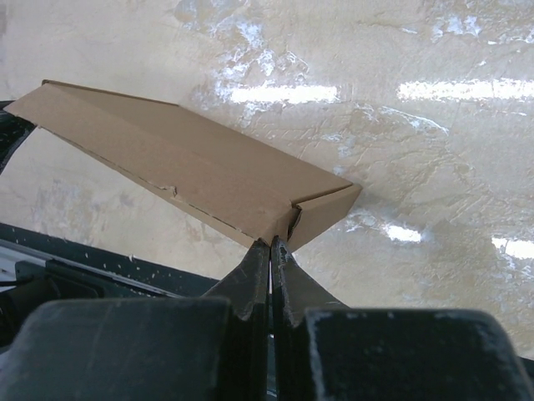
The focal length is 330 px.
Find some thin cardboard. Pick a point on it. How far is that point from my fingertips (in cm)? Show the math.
Where the fingertips would meet: pixel (270, 245), depth ≈ 14.9 cm
Thin cardboard: pixel (253, 191), depth ≈ 16.6 cm
Ahead = object depth - fingertip depth = 16.6 - 14.9 = 1.7 cm
Right of the fingertips ≈ -0.9 cm
Down from the fingertips ≈ -2.5 cm
Total distance = √(ahead² + right² + down²) = √(1.7² + (-0.9)² + (-2.5)²) = 3.2 cm
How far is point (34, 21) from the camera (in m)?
0.42
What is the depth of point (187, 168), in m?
0.17
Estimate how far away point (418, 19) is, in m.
0.23
